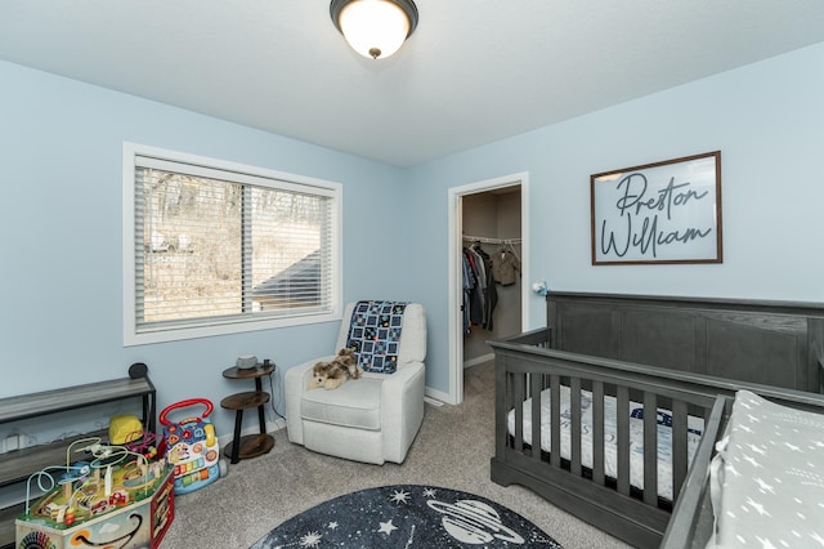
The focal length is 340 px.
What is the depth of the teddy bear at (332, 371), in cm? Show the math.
Opposite edges: (309, 385), (359, 364)
Physical size: about 38.2 cm
Apparent size = sqrt((359 - 309)^2 + (385 - 364)^2) = 54 px
Distance from the camera = focal length * physical size / apparent size = 340 * 38.2 / 54 = 240.5 cm
